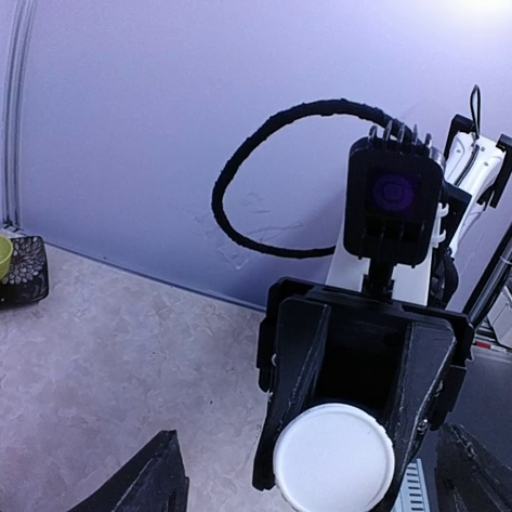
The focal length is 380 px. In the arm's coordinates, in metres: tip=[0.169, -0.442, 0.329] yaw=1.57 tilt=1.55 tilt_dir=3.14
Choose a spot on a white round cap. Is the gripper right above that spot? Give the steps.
White round cap: pixel (333, 460)
Going straight down, the gripper lands at: (310, 449)
Error right in the picture ≈ 0.003 m
Error up in the picture ≈ -0.009 m
Picture right, in the arm's axes = (cos(yaw), sin(yaw)) = (cos(1.57), sin(1.57)) = (0.001, 1.000)
Picture up, in the arm's axes = (-sin(yaw), cos(yaw)) = (-1.000, 0.001)
Move = error right · picture right + error up · picture up = 0.003 · (0.001, 1.000) + (-0.009) · (-1.000, 0.001) = (0.009, 0.003) m
New position = tip + move = (0.169, -0.442) + (0.009, 0.003) = (0.178, -0.439) m
Distance to move = √(0.009² + 0.003²) = 0.009 m
Lined up (within 0.02 m)? 0.009 < 0.02, so yes
